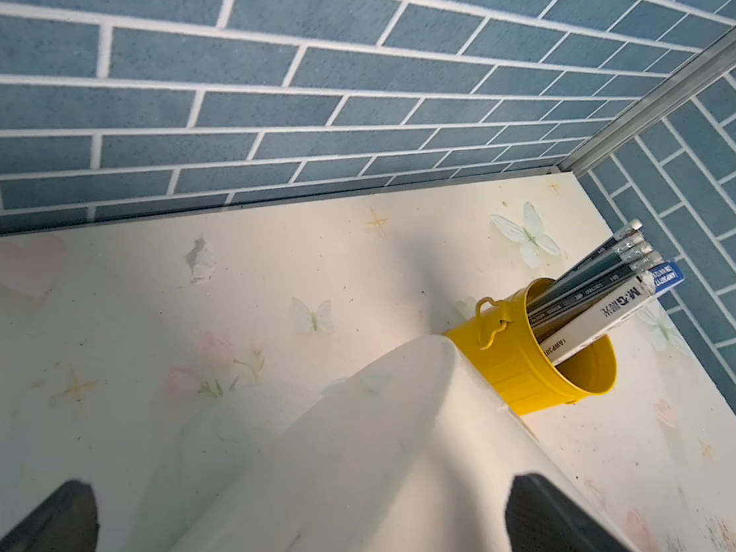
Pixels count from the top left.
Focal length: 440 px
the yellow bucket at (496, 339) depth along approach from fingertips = 230 mm.
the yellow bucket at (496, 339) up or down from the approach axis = Down.
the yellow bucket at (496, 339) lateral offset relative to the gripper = Right by 162 mm.
